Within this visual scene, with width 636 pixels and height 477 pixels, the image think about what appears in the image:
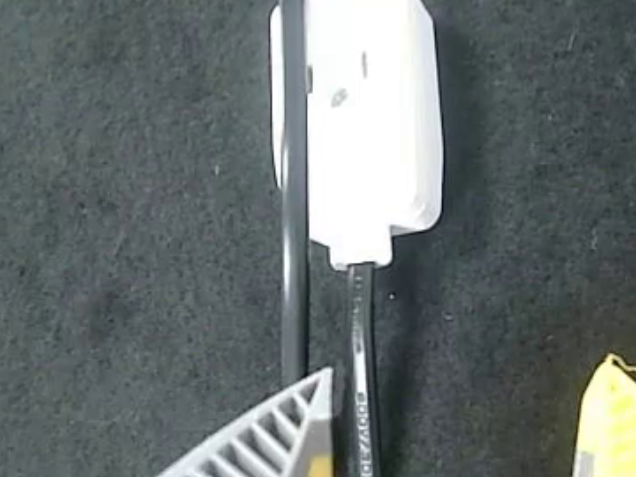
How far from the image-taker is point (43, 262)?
205 mm

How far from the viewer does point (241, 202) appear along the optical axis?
0.601 ft

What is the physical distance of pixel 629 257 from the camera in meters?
0.143

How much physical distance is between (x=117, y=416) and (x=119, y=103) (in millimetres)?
77

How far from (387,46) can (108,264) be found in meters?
0.087

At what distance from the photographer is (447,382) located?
0.152 m

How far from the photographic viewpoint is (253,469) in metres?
0.103

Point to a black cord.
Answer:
(297, 119)

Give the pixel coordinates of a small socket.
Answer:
[359, 99]

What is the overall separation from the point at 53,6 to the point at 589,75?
0.145m

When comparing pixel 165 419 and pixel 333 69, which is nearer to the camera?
pixel 333 69

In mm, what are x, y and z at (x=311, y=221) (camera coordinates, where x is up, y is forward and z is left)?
(3, 153, 1)

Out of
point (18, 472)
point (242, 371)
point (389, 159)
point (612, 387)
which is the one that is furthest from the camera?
point (18, 472)

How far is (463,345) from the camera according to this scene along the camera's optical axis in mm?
152

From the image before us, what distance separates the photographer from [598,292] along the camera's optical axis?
14.4 cm

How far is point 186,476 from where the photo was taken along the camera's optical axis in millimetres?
99

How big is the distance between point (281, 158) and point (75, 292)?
7.1 centimetres

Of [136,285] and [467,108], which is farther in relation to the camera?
[136,285]

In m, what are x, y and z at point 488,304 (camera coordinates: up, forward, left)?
(-0.013, 0.152, -0.033)
